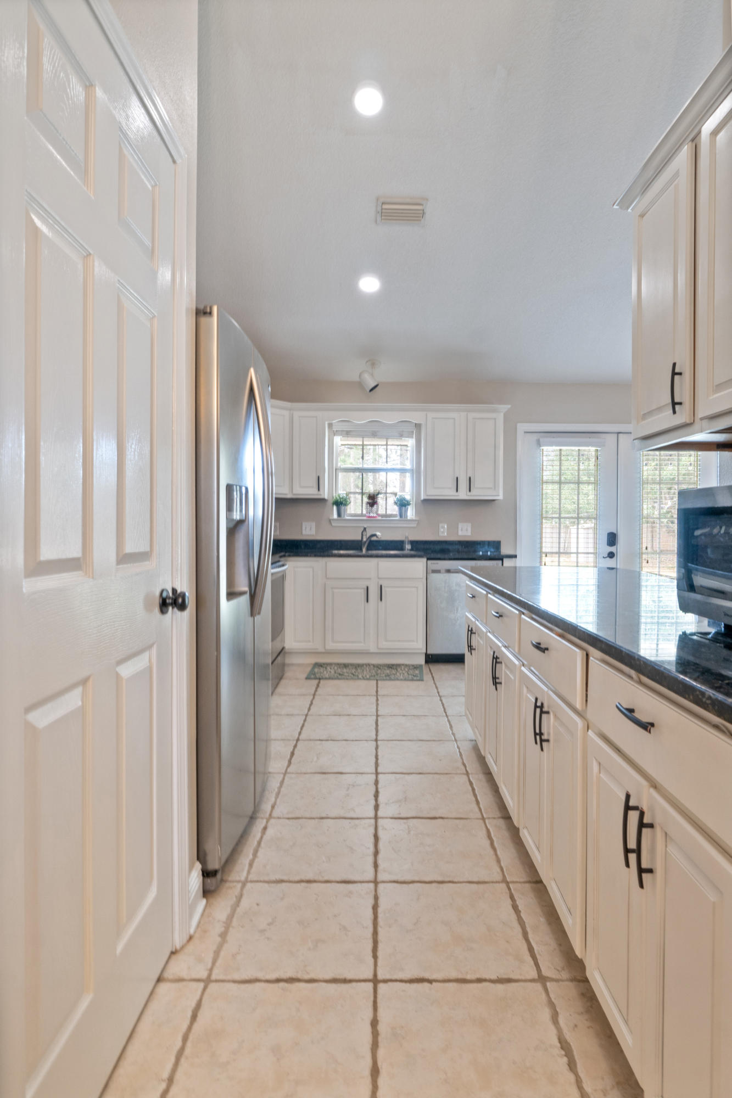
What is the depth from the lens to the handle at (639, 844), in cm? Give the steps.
Opposite edges: (642, 809), (641, 889)
True size across the line of sight ≈ 13.5 cm
Size in pixels = sqrt((642 - 641)^2 + (889 - 809)^2) = 80 px
Focal length ≈ 550 px
Depth = focal length * true size / size in pixels = 550 * 13.5 / 80 = 92.8 cm
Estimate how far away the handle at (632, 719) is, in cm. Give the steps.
Opposite edges: (615, 703), (652, 729)
True size across the line of sight ≈ 7.9 cm
Size in pixels = sqrt((652 - 615)^2 + (729 - 703)^2) = 45 px
Depth = focal length * true size / size in pixels = 550 * 7.9 / 45 = 96.6 cm
